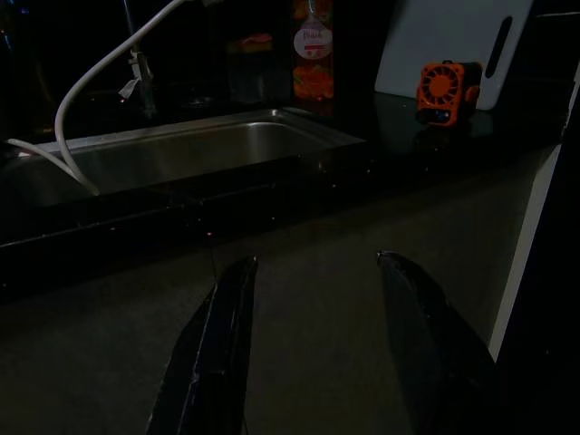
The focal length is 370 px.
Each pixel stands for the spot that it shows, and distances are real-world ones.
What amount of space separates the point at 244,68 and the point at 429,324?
803 millimetres

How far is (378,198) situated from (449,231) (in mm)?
180

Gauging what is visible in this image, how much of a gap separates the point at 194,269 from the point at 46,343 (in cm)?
15.8

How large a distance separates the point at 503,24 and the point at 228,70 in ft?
1.747

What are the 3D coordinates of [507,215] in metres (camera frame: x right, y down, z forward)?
(0.372, 0.008, 0.625)

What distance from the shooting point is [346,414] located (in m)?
0.647

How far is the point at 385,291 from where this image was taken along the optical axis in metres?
0.106

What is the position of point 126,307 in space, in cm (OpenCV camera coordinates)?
(-17.0, 10.2, 38.3)

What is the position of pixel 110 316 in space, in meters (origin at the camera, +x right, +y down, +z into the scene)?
(-0.186, 0.110, 0.380)

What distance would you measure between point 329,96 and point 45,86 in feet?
1.761

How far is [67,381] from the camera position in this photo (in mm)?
389

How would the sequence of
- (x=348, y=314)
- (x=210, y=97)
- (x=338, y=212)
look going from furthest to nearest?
(x=210, y=97) > (x=348, y=314) > (x=338, y=212)

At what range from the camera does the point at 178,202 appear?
35.0 centimetres

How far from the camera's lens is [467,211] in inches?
22.47

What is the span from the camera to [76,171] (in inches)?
21.40

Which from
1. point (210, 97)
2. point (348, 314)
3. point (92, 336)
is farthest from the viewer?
point (210, 97)

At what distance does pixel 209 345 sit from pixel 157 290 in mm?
349

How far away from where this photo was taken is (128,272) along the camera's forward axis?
1.206 ft

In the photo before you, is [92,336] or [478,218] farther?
[478,218]

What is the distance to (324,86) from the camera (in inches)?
30.57

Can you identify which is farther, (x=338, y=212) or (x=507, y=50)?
(x=507, y=50)

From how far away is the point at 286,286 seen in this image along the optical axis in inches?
18.46
